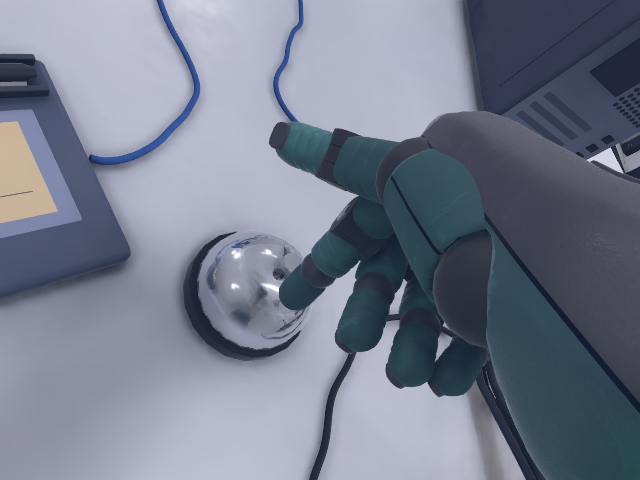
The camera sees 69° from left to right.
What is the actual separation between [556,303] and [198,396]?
0.249m

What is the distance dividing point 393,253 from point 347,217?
22mm

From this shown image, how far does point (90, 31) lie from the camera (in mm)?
332

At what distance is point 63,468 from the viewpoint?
0.726 feet

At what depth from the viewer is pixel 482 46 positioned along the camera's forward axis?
715 millimetres

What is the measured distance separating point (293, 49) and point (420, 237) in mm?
422

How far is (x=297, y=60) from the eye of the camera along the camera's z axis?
46.4 centimetres

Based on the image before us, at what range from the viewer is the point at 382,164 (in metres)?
0.122

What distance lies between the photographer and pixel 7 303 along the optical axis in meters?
0.235

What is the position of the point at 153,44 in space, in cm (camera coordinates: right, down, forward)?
(-13.0, -15.2, 36.2)

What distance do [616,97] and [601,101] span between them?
0.017 metres

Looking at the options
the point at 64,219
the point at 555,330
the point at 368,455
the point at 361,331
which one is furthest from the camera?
the point at 368,455

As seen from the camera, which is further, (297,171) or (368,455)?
(297,171)

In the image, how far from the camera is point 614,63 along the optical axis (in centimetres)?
55.0

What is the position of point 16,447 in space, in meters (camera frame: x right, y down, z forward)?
(-0.140, 0.096, 0.214)

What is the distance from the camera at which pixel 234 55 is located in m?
0.412

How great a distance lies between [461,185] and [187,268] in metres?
0.238

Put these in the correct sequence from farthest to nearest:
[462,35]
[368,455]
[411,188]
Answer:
1. [462,35]
2. [368,455]
3. [411,188]

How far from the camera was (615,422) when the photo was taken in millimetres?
52

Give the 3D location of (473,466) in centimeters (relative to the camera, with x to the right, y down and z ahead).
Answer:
(12.5, 18.5, 37.9)

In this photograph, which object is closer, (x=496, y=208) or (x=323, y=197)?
(x=496, y=208)

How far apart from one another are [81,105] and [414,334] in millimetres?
272

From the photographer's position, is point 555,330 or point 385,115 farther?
point 385,115
